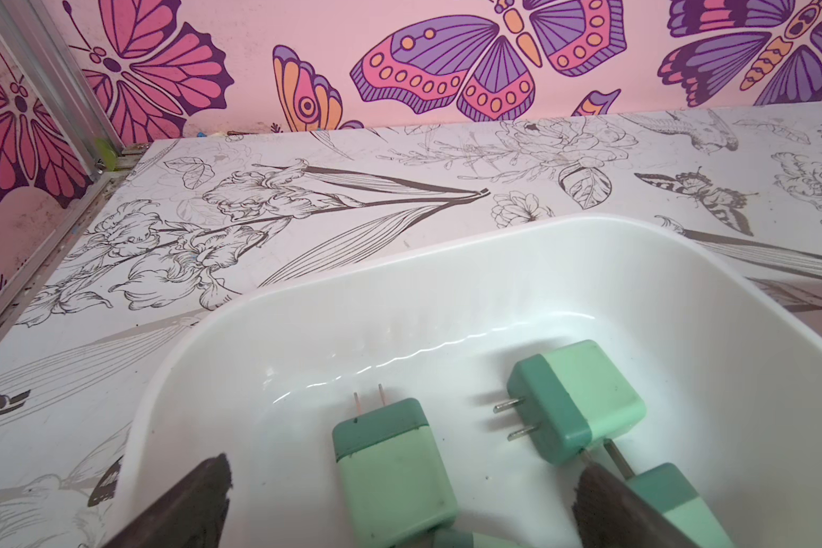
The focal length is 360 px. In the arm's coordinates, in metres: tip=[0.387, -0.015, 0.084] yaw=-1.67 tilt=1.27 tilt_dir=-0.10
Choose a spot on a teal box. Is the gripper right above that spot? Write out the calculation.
Teal box: at (396, 489)
Going straight down, the gripper lands at: (406, 533)
Error right in the image ≈ -0.003 m
Error up in the image ≈ 0.013 m
Image right, in the arm's axes = (cos(yaw), sin(yaw)) = (cos(-1.67), sin(-1.67)) = (-0.099, -0.995)
Image up, in the arm's axes = (-sin(yaw), cos(yaw)) = (0.995, -0.099)
Move = error right · image right + error up · image up = -0.003 · (-0.099, -0.995) + 0.013 · (0.995, -0.099) = (0.013, 0.002) m
Target = tip + move = (0.387, -0.015) + (0.013, 0.002) = (0.400, -0.013) m
Length of the move = √(0.013² + 0.002²) = 0.013 m
Lined up (within 0.02 m)? 0.013 < 0.02, so yes
